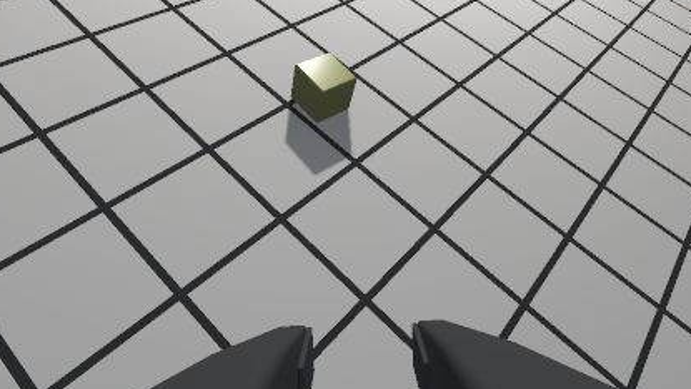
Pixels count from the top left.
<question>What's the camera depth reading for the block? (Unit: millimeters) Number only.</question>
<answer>204</answer>
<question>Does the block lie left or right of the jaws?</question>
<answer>left</answer>
